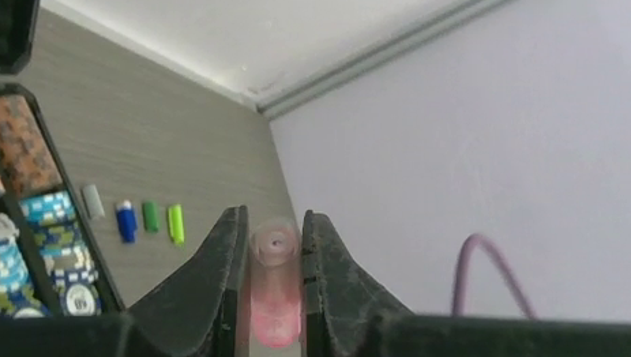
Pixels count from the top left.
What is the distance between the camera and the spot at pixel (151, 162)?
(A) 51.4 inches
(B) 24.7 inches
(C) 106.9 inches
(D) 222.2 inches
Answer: B
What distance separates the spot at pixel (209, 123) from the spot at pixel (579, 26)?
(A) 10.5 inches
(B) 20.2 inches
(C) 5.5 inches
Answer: B
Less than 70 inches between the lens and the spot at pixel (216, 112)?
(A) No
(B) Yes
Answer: B
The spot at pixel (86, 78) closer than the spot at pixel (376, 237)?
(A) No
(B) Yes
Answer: B
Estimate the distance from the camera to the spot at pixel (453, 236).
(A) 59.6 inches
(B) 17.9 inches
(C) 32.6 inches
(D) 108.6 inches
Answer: C
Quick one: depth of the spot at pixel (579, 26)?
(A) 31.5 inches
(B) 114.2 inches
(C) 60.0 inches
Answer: A
